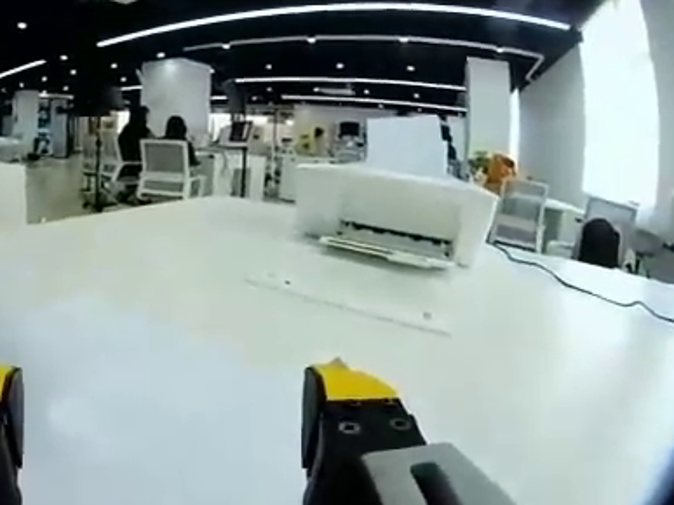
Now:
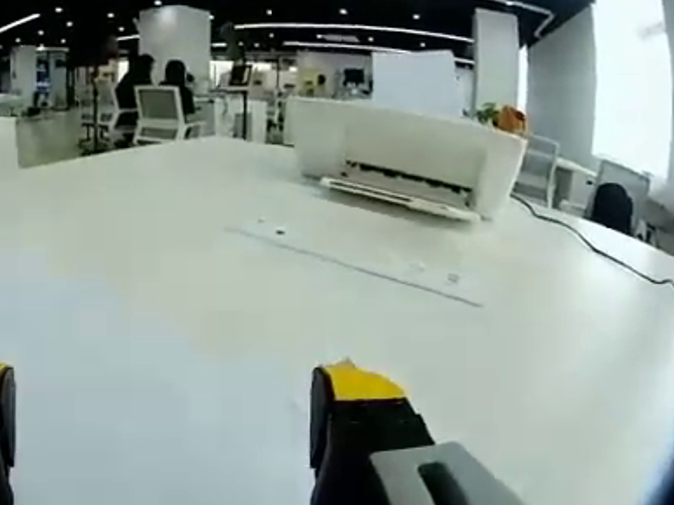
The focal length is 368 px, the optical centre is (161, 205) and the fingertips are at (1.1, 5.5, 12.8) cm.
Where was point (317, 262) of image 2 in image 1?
[315, 306]
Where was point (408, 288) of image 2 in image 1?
[394, 325]
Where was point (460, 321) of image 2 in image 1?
[439, 350]
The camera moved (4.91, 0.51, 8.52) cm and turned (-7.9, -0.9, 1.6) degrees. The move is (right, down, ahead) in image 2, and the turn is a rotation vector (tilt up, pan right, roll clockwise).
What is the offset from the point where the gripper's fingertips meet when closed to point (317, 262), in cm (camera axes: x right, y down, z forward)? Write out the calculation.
Match in image 1: (315, 306)
Lens distortion: too large to triangulate
Estimated depth ≈ 32.7 cm
Right of the camera ≈ 15.0 cm
Down from the camera ≈ 5.4 cm
From the fingertips = (right, down, depth) − fingertips = (15.0, 5.4, 32.7) − (1.1, 5.5, 12.8) = (13.9, -0.1, 19.9) cm
Would closing now pinch that exact spot? no
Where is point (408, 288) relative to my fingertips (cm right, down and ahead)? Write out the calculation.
Match in image 1: (394, 325)
Lens distortion: too large to triangulate
Estimated depth ≈ 26.8 cm
Right of the camera ≈ 22.0 cm
Down from the camera ≈ 7.4 cm
From the fingertips = (right, down, depth) − fingertips = (22.0, 7.4, 26.8) − (1.1, 5.5, 12.8) = (20.9, 1.9, 14.0) cm
Would closing now pinch that exact spot? no
